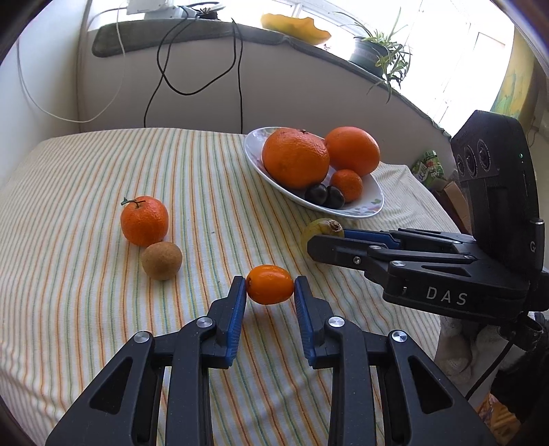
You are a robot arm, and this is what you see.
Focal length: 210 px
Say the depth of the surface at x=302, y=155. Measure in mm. About 188 mm.
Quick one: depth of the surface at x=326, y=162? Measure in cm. About 20.4 cm.
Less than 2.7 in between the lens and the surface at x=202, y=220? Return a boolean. False
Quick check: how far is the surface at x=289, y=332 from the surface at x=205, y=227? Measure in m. About 0.103 m.
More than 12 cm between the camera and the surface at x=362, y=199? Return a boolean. True
